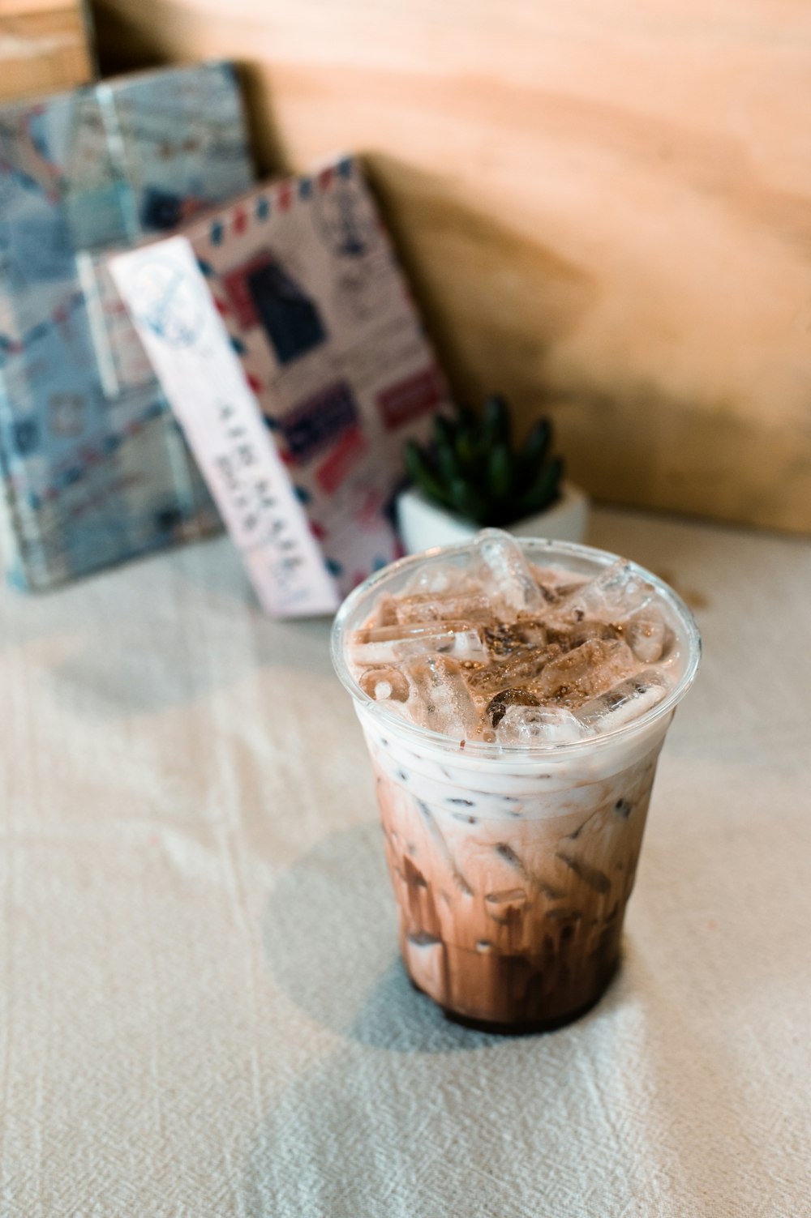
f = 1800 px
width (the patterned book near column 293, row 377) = 10.0 centimetres
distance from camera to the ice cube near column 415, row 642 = 48.9 centimetres
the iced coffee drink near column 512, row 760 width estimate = 7.6 centimetres
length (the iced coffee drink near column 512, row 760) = 13.1 centimetres
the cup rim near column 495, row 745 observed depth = 45.4 centimetres
